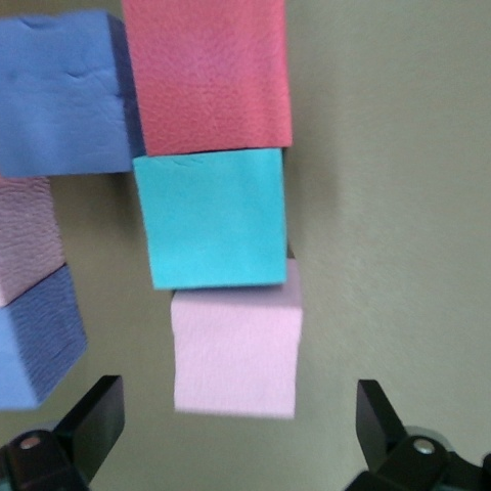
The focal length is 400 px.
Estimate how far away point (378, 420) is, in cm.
12.1
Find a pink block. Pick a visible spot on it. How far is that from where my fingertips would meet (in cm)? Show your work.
Where the fingertips would meet: pixel (241, 399), depth ~ 16.4 cm
Pink block: pixel (207, 58), depth ~ 14.6 cm
Ahead = object depth - fingertip depth = 14.6 - 16.4 = -1.8 cm
Right of the fingertips ~ -1.1 cm
Down from the fingertips ~ -13.3 cm
Straight-line distance = sqrt(ahead**2 + right**2 + down**2) = sqrt((-1.8)**2 + (-1.1)**2 + (-13.3)**2) = 13.5 cm
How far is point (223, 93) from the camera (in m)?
0.149
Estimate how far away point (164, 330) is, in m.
0.250
